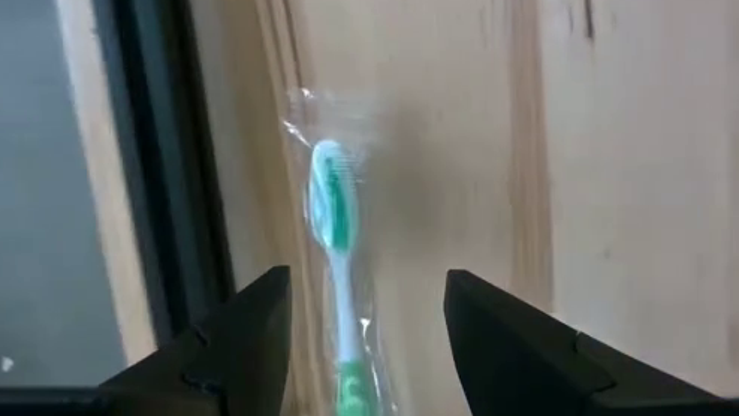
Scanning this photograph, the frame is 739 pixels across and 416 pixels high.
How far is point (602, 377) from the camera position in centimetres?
6.4

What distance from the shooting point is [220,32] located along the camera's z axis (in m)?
0.139

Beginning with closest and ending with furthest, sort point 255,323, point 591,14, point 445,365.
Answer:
point 255,323
point 591,14
point 445,365

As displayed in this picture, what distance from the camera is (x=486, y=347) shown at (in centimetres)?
8.7

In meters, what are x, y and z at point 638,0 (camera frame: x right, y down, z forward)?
(0.067, -0.052, 0.128)

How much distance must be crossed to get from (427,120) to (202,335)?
0.090 m

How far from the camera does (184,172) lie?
5.37 inches

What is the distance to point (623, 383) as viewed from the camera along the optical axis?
0.205 ft

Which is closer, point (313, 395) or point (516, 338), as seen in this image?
point (516, 338)

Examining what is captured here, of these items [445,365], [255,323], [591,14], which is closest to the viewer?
[255,323]

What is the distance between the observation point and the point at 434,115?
0.450 ft

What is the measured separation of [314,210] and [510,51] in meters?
0.069

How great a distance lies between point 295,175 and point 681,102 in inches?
4.11

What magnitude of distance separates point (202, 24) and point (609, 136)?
0.118 metres

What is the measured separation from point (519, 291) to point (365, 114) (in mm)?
67

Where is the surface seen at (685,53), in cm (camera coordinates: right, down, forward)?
(7.9, -3.9, 12.9)

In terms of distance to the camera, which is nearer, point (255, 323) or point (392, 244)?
point (255, 323)

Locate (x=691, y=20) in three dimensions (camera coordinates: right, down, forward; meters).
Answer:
(0.080, -0.047, 0.127)

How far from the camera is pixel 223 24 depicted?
13.8 cm

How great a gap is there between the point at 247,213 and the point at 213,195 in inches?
0.47

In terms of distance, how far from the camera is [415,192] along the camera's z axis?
14.1 centimetres

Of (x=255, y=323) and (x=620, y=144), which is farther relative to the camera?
(x=620, y=144)

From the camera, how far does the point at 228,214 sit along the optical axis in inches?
5.82
